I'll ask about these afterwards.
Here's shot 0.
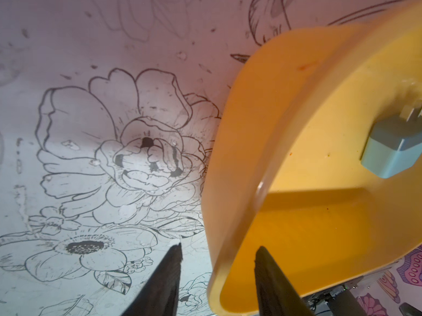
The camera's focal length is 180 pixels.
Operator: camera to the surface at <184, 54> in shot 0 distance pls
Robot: 8.9 centimeters
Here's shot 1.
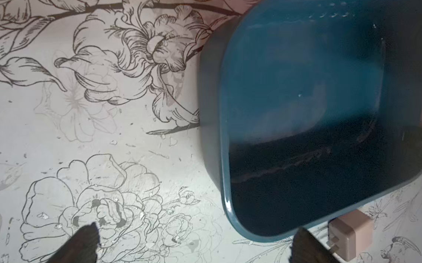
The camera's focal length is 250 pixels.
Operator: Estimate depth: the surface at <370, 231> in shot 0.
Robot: 18.4 centimeters
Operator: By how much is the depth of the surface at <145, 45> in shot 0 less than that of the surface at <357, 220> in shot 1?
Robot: 24.7 centimeters
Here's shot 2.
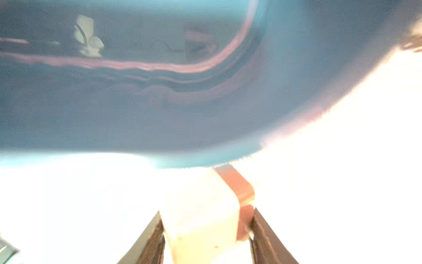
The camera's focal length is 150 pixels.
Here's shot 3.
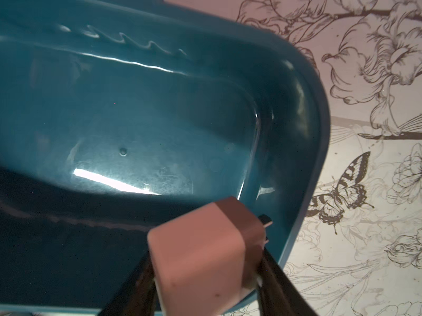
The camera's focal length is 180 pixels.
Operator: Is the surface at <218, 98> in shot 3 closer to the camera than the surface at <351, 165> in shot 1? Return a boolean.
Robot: true
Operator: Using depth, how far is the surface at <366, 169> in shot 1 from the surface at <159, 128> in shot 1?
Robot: 21.7 centimeters
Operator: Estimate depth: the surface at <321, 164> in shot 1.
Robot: 27.9 centimeters
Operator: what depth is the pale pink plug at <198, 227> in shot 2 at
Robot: 6.5 centimeters
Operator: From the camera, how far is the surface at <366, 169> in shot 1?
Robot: 27.4 centimeters
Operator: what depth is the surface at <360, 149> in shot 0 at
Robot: 16.0 centimeters
